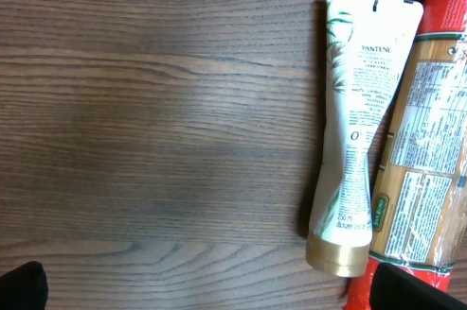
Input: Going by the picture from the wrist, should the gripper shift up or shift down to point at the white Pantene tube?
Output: The answer is up.
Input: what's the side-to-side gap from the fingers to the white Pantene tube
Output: About 12.1 cm to the right.
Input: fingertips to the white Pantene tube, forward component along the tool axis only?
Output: Around 17.3 cm forward.
